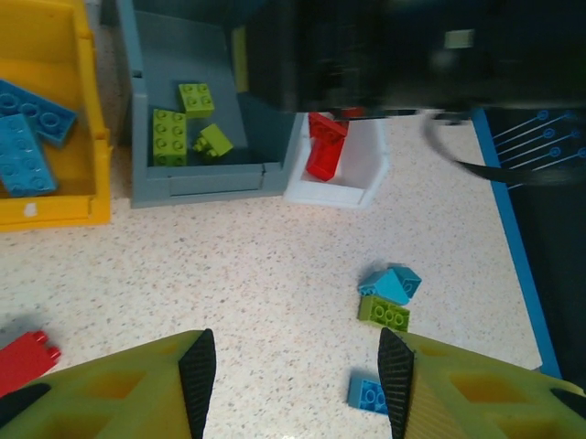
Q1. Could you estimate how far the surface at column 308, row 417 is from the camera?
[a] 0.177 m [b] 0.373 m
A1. b

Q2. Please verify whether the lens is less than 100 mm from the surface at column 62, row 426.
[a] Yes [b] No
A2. a

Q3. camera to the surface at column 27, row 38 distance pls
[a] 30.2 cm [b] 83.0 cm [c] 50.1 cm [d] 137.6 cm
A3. a

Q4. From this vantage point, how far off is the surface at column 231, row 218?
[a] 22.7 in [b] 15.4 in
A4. b

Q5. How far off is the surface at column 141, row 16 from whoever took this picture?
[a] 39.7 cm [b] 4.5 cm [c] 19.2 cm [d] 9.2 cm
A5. a

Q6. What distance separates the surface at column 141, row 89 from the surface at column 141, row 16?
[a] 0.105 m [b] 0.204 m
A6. b

